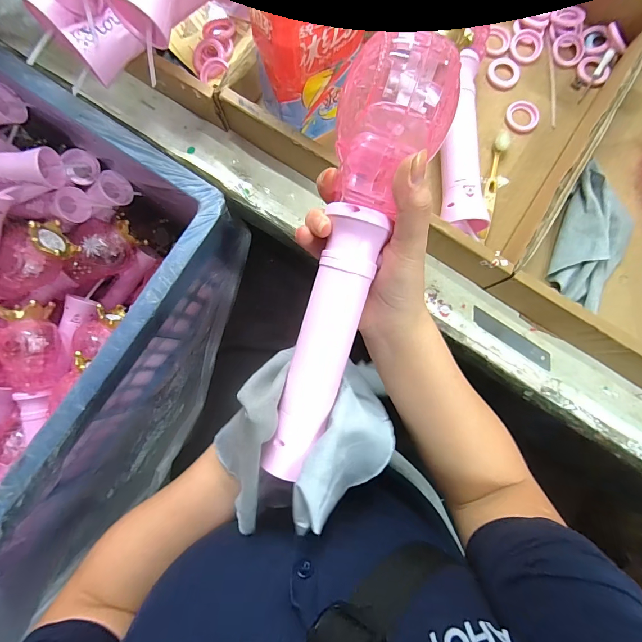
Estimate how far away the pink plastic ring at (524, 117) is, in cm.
39.6
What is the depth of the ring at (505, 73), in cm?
40.5
